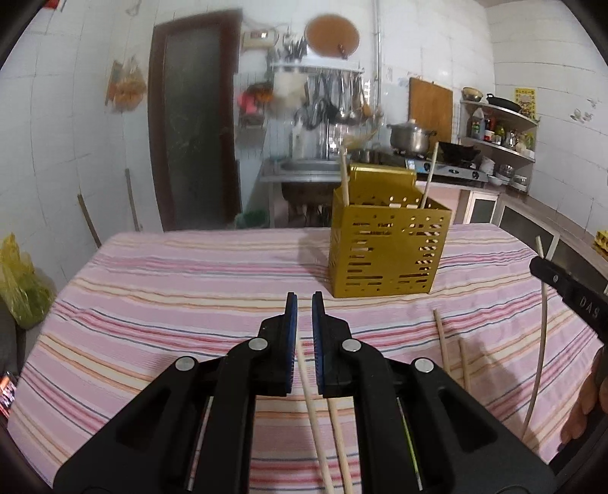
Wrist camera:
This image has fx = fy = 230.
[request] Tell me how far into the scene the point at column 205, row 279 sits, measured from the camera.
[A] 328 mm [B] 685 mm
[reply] A
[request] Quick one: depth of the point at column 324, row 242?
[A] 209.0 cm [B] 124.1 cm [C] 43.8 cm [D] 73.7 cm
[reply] C
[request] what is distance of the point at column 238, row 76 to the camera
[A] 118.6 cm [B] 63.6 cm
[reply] A
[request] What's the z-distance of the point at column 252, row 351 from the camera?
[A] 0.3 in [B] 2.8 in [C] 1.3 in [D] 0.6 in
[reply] B
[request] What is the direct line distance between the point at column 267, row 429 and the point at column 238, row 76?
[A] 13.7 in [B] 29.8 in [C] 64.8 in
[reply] C
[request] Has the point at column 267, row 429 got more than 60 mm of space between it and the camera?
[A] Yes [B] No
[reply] A
